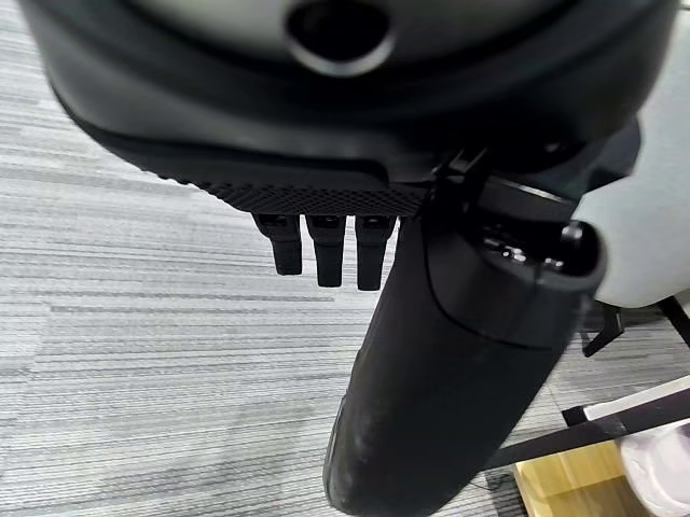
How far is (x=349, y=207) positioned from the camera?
0.263ft

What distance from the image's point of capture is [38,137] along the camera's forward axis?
0.672 metres

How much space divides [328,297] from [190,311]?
0.249 metres

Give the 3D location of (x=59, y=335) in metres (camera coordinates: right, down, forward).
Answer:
(-0.443, 0.094, 0.479)

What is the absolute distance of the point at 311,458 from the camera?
493 mm

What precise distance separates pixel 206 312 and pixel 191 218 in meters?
0.224

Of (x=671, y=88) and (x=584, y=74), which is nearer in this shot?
(x=584, y=74)

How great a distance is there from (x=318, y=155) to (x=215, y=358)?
553 millimetres

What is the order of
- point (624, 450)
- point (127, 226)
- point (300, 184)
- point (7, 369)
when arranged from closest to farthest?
point (300, 184) → point (624, 450) → point (7, 369) → point (127, 226)

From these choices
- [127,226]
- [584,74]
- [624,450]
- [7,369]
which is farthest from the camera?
[127,226]

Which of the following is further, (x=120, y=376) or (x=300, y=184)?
(x=120, y=376)

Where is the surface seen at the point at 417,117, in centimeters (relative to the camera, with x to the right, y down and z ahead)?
(0.9, -2.3, 5.0)

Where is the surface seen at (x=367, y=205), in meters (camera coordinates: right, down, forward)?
(0.002, -0.016, 0.077)

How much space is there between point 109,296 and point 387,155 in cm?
63.8

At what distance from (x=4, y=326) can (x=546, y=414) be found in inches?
36.57

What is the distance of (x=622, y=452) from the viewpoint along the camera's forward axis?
0.337 m

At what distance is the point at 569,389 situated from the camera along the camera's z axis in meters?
0.709

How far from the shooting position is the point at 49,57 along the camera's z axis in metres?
0.045

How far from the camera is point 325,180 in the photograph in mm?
63

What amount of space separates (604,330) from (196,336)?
0.921 metres

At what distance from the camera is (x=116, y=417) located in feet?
1.465

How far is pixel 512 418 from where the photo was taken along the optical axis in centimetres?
6.3

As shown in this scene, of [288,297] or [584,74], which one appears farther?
[288,297]
